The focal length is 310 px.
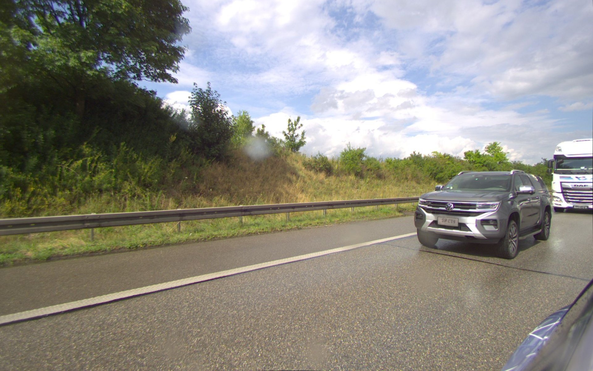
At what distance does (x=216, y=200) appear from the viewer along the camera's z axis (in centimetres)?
1249

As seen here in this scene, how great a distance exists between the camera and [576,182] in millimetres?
16249

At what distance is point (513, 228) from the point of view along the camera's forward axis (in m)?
6.09

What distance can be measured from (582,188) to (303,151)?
1732 centimetres

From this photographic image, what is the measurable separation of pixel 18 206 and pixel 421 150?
3795 cm

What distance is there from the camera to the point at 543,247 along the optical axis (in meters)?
7.16

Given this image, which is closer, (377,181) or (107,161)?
(107,161)

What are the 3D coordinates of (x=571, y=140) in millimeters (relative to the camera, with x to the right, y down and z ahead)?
(15293, -2184, 16791)

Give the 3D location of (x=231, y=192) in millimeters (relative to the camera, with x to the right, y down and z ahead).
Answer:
(-2809, 452, 14002)

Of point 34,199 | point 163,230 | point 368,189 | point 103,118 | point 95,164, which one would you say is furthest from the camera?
point 368,189

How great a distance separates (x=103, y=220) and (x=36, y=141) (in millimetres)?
5242

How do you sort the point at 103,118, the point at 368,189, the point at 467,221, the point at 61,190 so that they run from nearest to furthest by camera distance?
the point at 467,221
the point at 61,190
the point at 103,118
the point at 368,189

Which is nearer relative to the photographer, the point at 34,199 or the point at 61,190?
the point at 34,199

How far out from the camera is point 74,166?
32.5ft

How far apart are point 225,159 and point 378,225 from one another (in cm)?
887

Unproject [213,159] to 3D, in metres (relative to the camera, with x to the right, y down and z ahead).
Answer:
(-3.95, -1.10, 15.39)

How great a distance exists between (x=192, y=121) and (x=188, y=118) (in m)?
0.23

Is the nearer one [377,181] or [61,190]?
[61,190]

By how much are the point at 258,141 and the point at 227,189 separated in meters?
8.90

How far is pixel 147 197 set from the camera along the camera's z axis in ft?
34.6

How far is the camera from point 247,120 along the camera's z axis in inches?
1527

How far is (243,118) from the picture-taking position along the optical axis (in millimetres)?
38698

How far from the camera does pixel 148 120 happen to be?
563 inches
